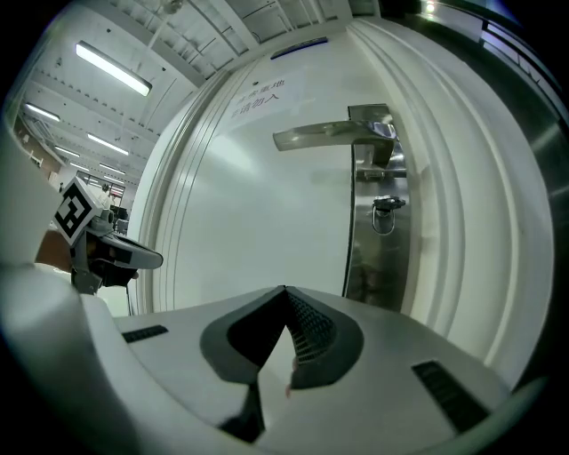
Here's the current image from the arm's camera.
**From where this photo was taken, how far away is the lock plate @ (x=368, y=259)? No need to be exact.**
It's about 5 in away.

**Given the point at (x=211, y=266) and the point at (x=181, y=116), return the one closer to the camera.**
The point at (x=211, y=266), by the look of it.

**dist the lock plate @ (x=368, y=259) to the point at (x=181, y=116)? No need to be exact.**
That's roughly 43 in.

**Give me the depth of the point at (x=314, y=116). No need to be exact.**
Maybe 9 in.

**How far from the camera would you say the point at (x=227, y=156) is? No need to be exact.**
Maybe 12 in.

